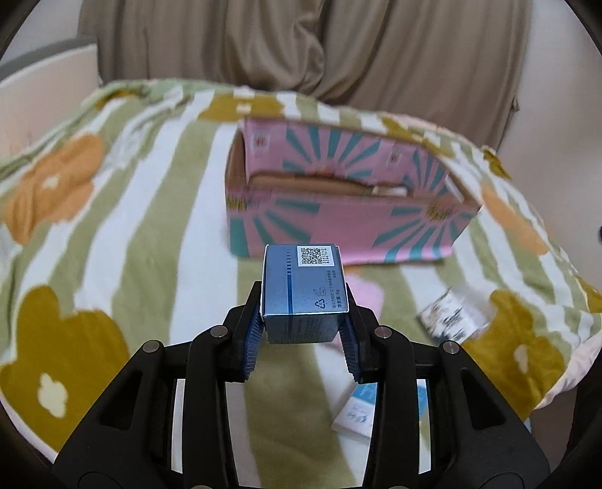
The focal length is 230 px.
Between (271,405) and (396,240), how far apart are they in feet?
0.760

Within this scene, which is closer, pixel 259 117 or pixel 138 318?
pixel 138 318

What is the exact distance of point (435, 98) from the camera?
0.816 m

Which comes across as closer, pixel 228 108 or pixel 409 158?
pixel 409 158

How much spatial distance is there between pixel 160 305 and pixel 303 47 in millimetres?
814

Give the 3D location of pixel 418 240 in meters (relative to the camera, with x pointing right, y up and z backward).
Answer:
(0.156, -0.010, -0.282)

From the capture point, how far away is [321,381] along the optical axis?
183 mm

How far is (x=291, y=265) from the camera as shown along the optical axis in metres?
0.108

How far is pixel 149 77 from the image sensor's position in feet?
1.877

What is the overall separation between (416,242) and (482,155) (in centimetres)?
100.3

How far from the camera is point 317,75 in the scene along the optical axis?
0.686m

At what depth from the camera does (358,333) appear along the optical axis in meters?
0.080

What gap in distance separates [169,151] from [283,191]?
1.099ft

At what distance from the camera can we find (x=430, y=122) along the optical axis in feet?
2.945

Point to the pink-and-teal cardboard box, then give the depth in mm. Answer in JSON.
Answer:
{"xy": [338, 229], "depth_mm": 248}

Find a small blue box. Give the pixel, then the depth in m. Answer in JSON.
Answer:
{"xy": [303, 293], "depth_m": 0.099}

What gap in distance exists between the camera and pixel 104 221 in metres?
0.246

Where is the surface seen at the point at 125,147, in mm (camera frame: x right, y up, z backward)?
(-379, 185, -368)

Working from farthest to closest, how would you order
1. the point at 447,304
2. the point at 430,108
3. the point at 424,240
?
the point at 430,108, the point at 424,240, the point at 447,304
